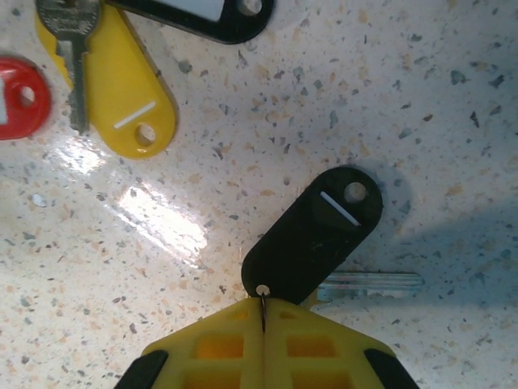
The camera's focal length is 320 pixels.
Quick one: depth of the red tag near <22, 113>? 8.8cm.
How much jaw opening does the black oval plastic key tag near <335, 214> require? 2.2cm.
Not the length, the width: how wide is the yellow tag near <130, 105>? 2.0cm.
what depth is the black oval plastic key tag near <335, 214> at 8.9cm.
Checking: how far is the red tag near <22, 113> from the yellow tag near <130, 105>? 3.1cm.
